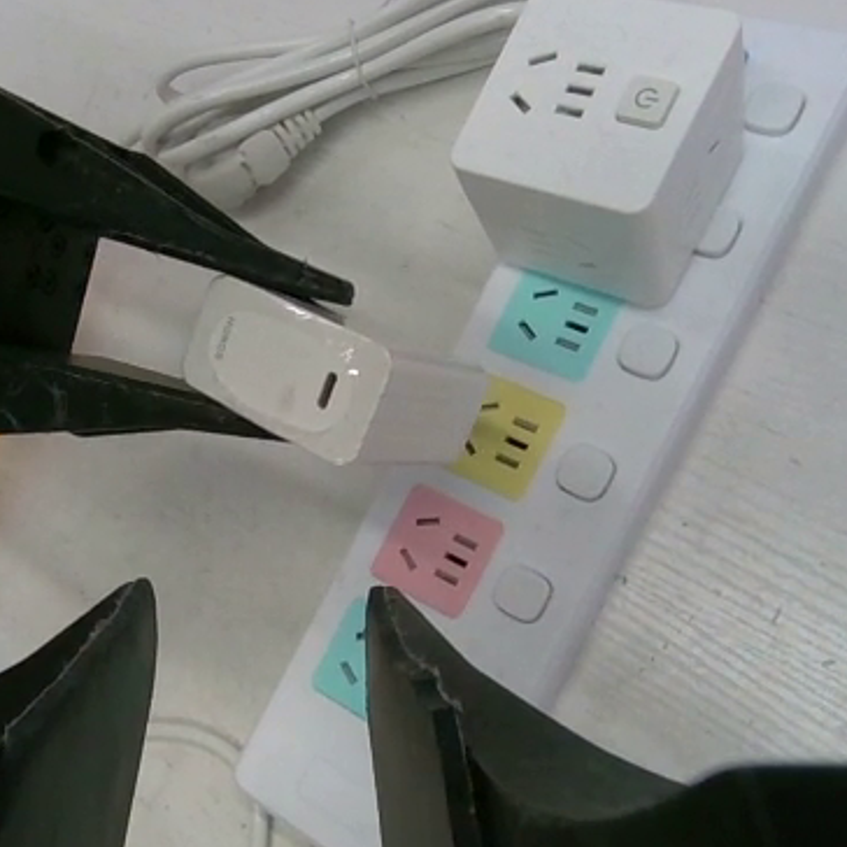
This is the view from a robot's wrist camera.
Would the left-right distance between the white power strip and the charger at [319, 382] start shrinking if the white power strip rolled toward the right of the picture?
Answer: No.
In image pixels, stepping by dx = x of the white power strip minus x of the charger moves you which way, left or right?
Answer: Right.
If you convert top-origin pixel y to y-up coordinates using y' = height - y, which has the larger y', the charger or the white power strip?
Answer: The charger.
